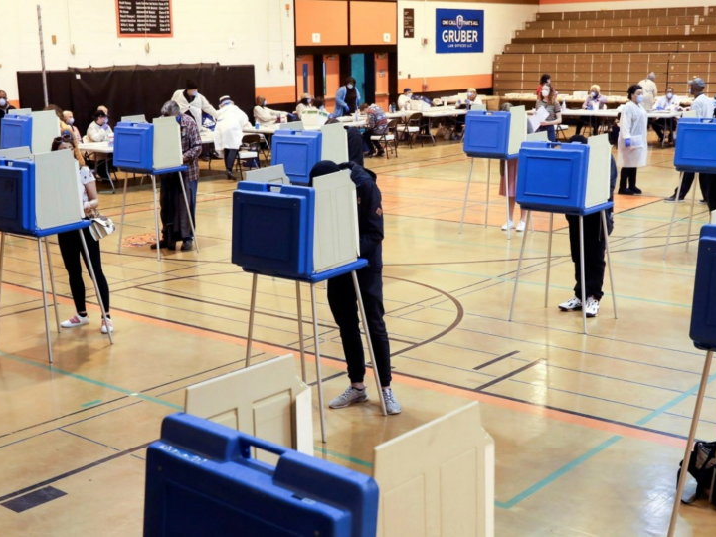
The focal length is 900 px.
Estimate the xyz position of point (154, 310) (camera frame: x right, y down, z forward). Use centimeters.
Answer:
(-173, 36, 764)

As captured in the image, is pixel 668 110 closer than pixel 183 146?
No

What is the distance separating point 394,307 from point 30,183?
3092 millimetres

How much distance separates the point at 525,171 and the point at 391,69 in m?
17.9

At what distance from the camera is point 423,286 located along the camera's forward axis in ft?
27.0

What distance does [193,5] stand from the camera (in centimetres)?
1872

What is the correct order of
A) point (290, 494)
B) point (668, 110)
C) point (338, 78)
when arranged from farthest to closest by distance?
point (338, 78), point (668, 110), point (290, 494)

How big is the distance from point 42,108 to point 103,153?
2.46m

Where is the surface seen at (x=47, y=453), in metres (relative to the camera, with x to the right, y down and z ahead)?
(-1.67, 1.00, 4.86)

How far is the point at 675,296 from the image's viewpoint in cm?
773

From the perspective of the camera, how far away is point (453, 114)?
826 inches

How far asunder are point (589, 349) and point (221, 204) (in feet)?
25.3

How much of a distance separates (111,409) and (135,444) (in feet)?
1.92

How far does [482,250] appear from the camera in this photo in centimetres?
969

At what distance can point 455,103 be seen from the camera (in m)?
22.7

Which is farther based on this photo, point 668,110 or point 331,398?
point 668,110

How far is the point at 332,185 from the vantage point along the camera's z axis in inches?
186

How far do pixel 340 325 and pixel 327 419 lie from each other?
552 millimetres

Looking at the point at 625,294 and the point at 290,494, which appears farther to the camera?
the point at 625,294

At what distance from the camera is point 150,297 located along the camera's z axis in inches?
317

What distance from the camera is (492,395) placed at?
555cm

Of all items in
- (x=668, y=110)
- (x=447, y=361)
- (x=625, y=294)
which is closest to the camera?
(x=447, y=361)

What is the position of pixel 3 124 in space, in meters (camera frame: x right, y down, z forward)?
(-4.53, -1.84, 11.55)
